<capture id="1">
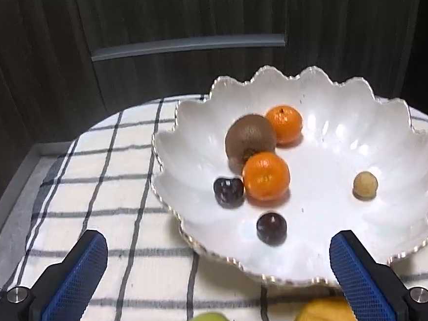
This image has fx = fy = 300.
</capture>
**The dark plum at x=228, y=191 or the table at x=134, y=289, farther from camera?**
The dark plum

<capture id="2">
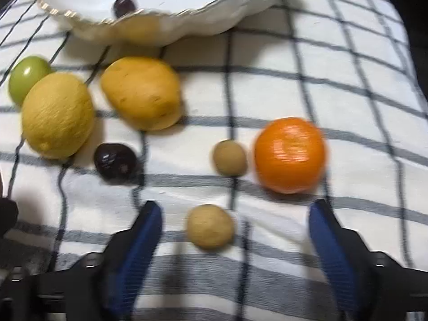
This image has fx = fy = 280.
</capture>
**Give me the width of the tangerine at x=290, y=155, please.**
Roughly 0.043 m

